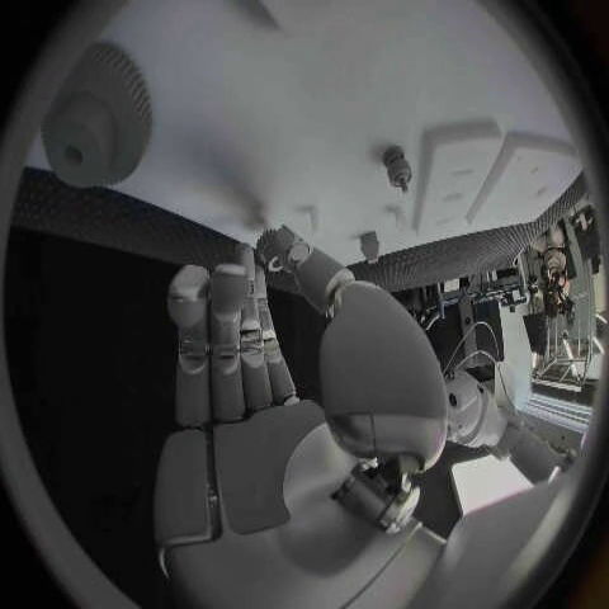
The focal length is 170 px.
### I want to know how far the spot at pixel <428, 241> is from the camera. Round it.
7 inches

### How far is the spot at pixel <453, 300> from me, looking through this camera? Round it.
30 inches

### How much distance separates the camera from the spot at pixel <180, 208>? Round it.
4 inches

### What's the camera's distance to the spot at pixel <385, 264>? Round it.
11 inches

### For the log: distance between the spot at pixel <357, 234> and the spot at pixel <215, 221>? Round it.
5 inches

### Camera-to-spot at pixel <215, 221> range? Round it.
5 inches

### Depth comparison between the spot at pixel <357, 234> and the spot at pixel <358, 145>: which is farther?
The spot at pixel <357, 234>

